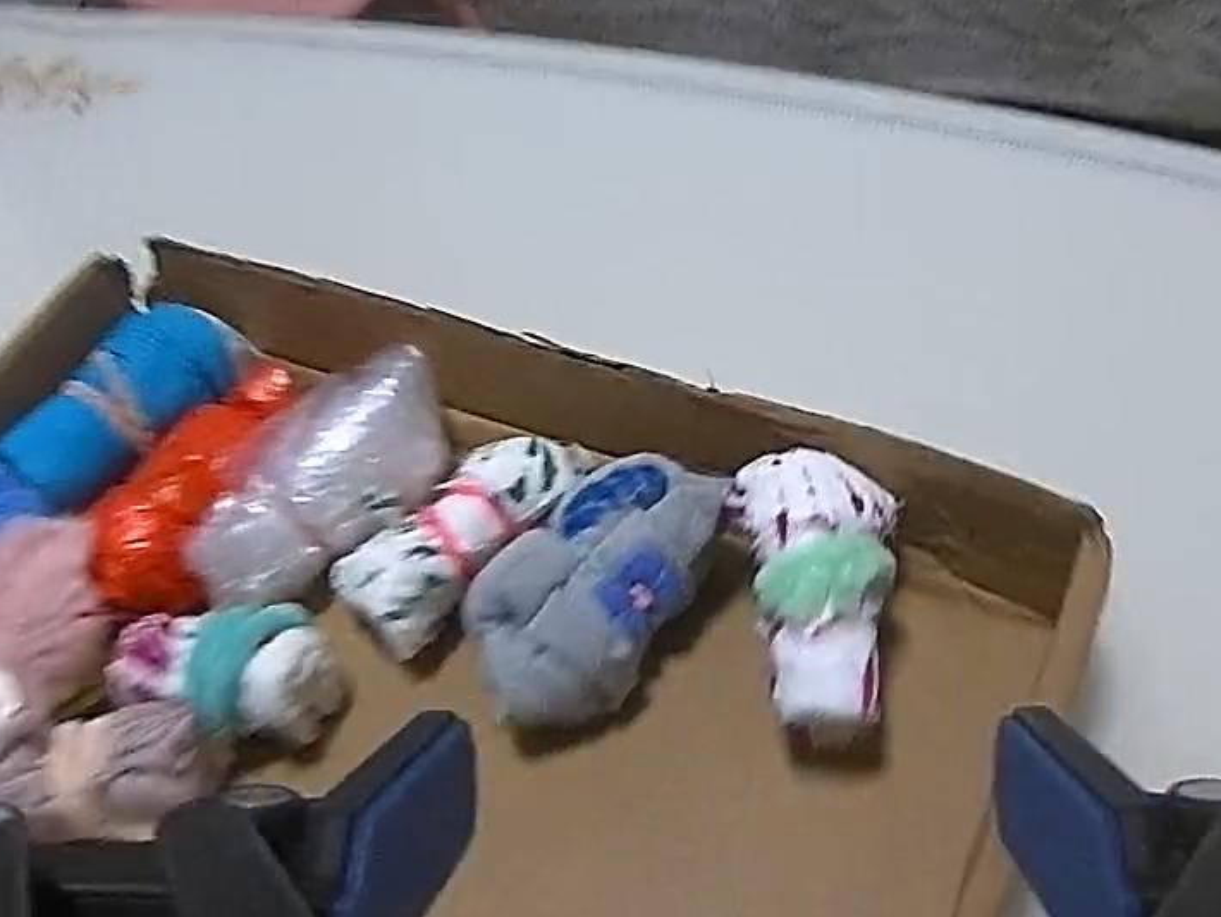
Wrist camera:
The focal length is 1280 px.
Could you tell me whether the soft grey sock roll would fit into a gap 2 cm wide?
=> nope
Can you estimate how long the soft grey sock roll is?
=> ~7.4 cm
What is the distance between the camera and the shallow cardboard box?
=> ~27.6 cm
